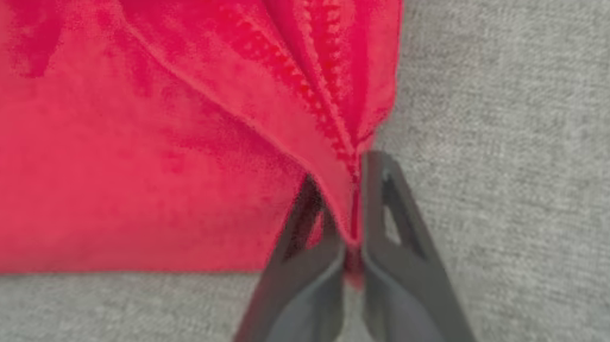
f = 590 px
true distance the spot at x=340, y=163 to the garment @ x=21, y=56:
7.8 centimetres.
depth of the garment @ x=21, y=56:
13.0 centimetres.
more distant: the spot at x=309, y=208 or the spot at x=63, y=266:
The spot at x=63, y=266.
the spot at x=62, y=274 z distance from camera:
12.6 centimetres.
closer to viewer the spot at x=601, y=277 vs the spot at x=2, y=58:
The spot at x=601, y=277.
